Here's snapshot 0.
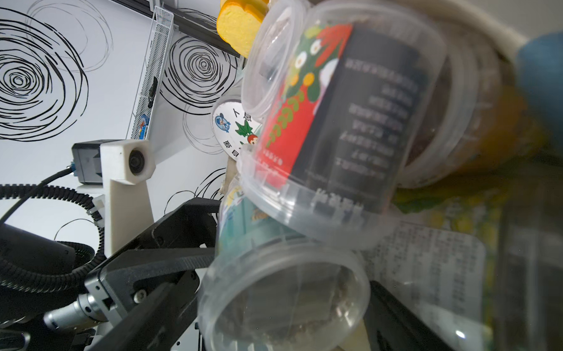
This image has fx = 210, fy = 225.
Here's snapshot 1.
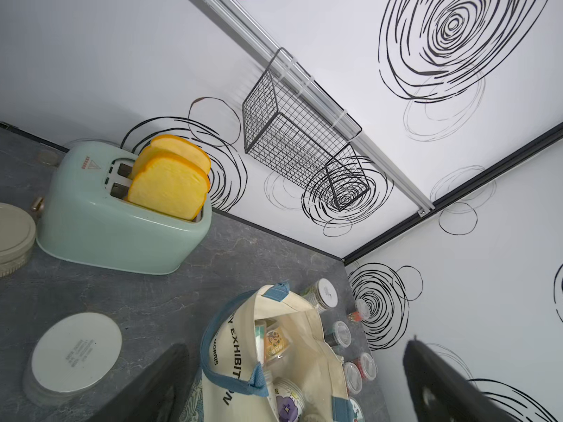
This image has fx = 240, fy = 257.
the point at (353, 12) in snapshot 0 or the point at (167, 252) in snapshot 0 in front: point at (353, 12) in snapshot 0
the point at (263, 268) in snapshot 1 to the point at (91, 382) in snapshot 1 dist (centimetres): 44.9
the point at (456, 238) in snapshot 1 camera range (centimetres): 78.1
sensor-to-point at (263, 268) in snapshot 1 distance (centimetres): 70.6
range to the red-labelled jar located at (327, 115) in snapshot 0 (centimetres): 6.5
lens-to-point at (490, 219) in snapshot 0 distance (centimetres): 8.0
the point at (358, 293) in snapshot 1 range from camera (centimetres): 100.2
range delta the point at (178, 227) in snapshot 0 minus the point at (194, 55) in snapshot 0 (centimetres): -51.9
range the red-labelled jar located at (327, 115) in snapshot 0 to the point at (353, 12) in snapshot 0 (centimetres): 3.3
